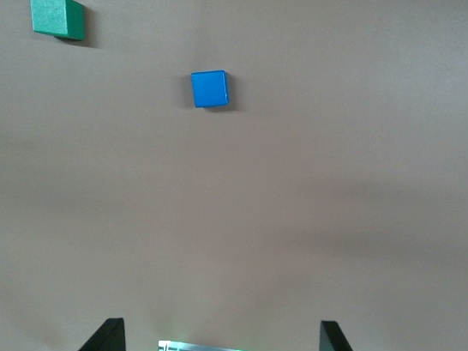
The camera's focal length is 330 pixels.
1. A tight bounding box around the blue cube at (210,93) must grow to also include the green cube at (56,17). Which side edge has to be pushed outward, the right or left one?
left
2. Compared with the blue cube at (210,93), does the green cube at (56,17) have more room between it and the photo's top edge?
no
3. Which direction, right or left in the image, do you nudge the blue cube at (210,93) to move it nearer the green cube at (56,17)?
left
